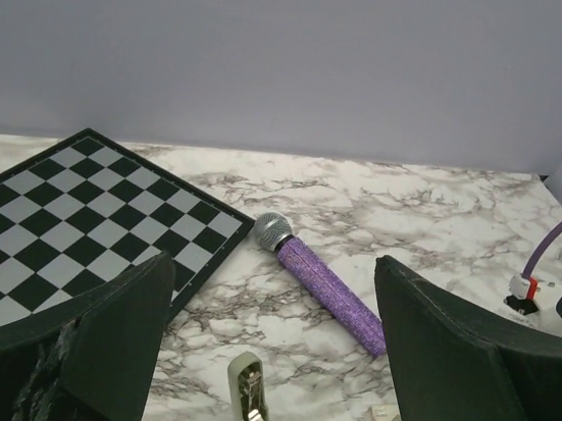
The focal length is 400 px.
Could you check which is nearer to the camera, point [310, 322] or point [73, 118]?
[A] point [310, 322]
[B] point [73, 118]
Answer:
A
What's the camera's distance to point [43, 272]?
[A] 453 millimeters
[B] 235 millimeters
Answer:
A
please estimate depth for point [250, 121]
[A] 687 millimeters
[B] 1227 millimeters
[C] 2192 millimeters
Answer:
A
